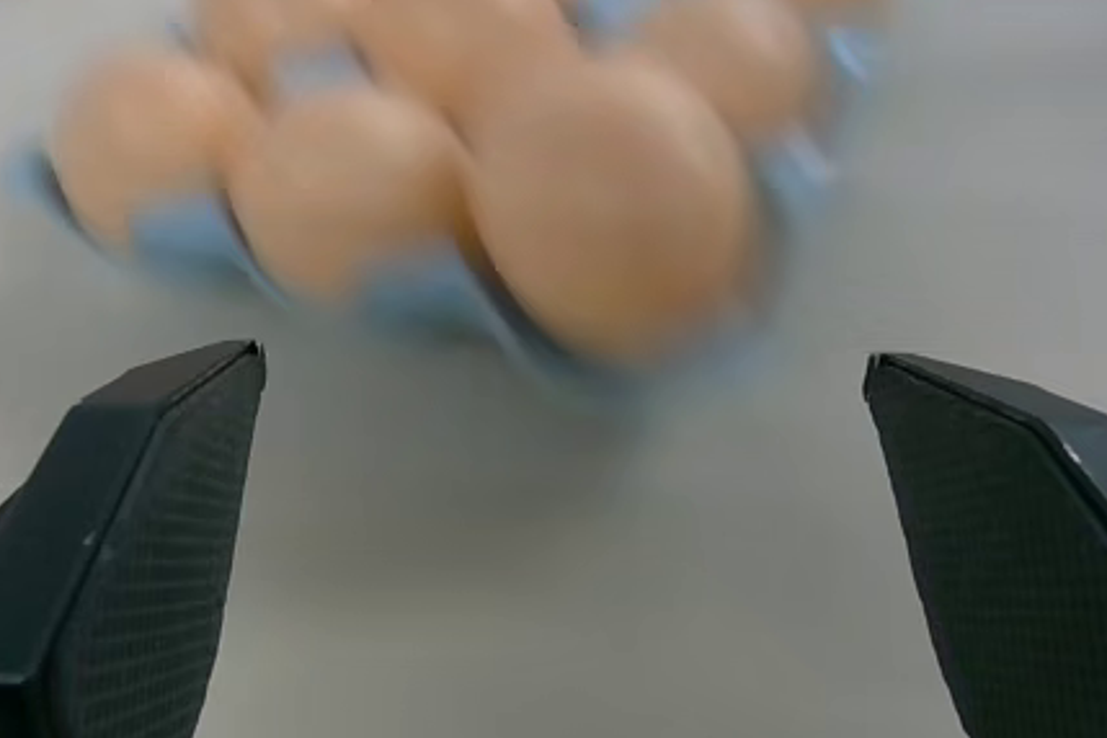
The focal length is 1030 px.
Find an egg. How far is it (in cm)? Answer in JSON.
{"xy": [153, 125], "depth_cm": 17.7}
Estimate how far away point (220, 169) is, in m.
0.18
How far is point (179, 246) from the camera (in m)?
0.17
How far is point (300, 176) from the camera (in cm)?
16.1
